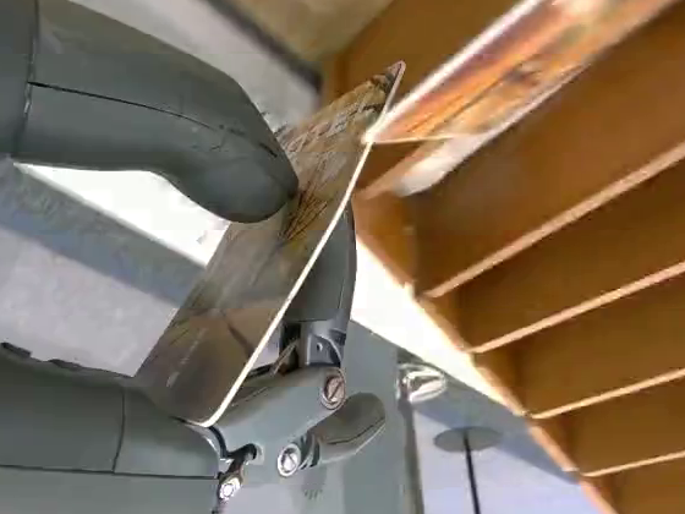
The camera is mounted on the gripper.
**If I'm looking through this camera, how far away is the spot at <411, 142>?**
126mm

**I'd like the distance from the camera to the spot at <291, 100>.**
160mm

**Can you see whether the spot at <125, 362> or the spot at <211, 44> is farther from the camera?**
the spot at <125, 362>

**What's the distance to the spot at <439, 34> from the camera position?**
138mm

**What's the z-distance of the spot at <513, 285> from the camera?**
148mm

